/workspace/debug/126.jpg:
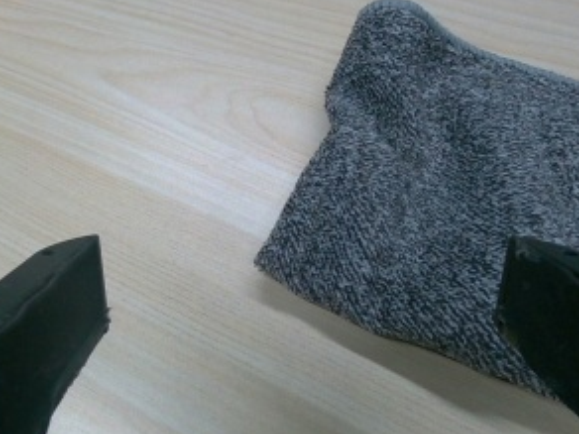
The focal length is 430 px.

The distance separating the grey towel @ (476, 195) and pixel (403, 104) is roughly 4.8 cm.
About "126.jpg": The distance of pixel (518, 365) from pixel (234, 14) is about 23.2 cm.
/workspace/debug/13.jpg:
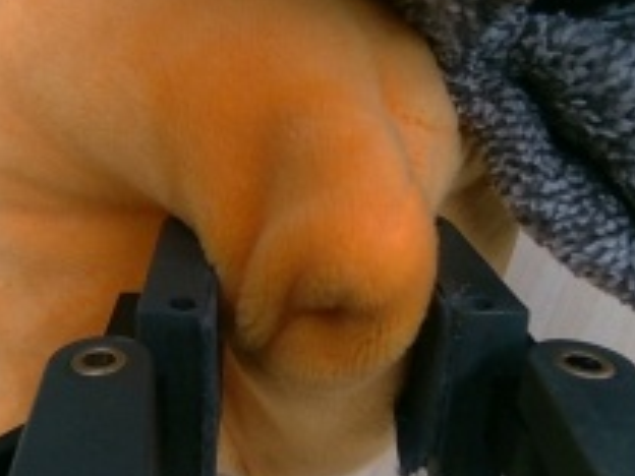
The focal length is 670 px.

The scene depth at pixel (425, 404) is 8.4 cm.
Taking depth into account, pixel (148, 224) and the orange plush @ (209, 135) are 2.5 cm apart.
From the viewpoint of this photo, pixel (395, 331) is 7.8 cm away.
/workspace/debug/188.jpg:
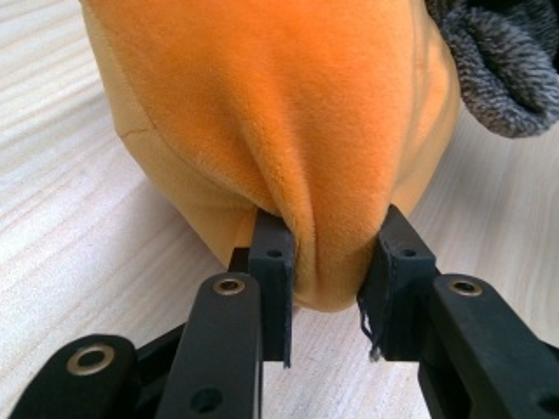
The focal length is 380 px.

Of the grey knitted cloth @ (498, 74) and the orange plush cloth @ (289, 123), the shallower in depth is the orange plush cloth.
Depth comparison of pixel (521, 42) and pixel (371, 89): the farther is pixel (521, 42).
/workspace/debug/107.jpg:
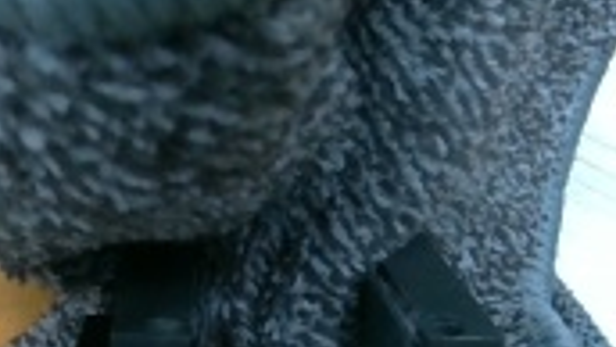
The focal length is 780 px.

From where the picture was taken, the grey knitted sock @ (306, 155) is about 8.7 cm away.
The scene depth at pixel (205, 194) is 7.7 cm.
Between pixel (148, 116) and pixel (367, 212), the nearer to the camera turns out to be pixel (148, 116).
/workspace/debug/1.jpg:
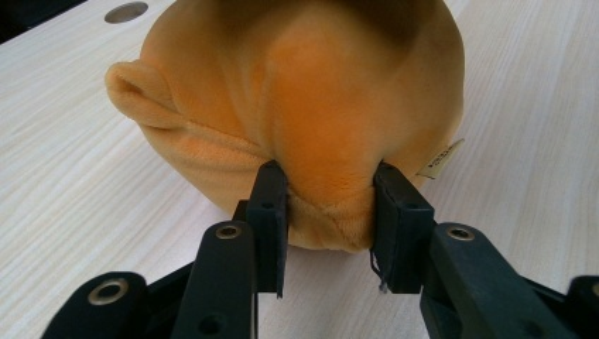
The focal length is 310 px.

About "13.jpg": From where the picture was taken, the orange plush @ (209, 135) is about 7.6 cm away.
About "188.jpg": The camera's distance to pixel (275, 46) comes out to 7.2 cm.
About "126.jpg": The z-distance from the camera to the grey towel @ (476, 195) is 16.3 cm.
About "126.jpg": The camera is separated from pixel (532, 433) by 15.0 cm.
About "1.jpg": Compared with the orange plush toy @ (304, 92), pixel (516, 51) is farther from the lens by 13.1 cm.
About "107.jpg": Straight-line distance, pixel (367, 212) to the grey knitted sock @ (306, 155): 1.0 cm.
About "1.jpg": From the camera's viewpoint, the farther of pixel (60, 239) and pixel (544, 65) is pixel (544, 65).
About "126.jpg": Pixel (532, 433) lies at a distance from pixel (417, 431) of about 3.8 cm.
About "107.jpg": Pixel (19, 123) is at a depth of 6.9 cm.
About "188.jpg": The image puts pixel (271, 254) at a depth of 7.8 cm.
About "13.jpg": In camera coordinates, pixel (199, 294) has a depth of 7.8 cm.
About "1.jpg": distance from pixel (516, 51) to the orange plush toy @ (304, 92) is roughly 21.8 cm
